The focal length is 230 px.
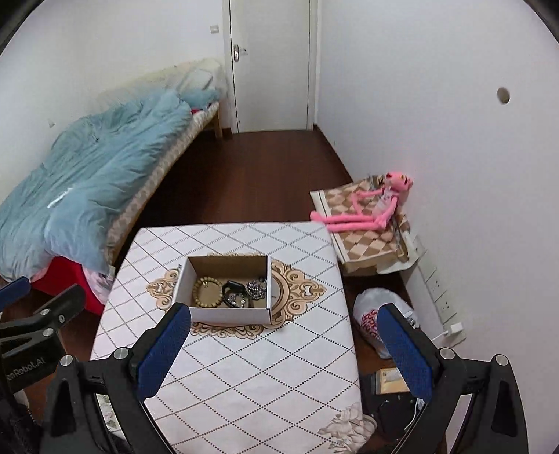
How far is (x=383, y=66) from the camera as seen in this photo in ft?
2.65

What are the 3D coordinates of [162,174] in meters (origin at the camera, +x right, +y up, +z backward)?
(-0.564, 0.259, -0.973)

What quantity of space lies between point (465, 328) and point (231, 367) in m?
0.66

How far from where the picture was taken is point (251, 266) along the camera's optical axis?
471mm

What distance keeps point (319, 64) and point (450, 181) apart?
6.691 feet

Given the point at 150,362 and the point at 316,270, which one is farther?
the point at 316,270

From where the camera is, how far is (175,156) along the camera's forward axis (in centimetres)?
112.4

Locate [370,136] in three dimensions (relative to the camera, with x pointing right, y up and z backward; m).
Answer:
(0.503, 0.513, -1.127)

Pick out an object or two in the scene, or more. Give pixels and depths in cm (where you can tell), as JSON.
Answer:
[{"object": "white plastic bag", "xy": [365, 301], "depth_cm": 80.2}, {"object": "silver chain", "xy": [257, 286]}, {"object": "open cardboard box", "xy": [230, 315], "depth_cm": 37.9}, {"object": "wooden bead bracelet", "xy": [205, 292]}, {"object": "patterned table", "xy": [256, 376], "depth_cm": 33.4}, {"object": "black band", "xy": [231, 289]}]

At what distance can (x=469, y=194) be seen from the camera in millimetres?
475

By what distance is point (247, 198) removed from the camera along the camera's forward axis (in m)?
1.48

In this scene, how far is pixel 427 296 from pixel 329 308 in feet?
1.73

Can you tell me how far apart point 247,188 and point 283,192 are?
258 millimetres

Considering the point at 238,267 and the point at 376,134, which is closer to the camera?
the point at 238,267

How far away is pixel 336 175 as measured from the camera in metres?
1.69

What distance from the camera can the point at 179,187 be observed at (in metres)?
1.62

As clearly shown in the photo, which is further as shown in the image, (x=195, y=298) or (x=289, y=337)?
(x=195, y=298)

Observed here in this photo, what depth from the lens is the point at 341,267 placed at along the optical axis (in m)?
0.85
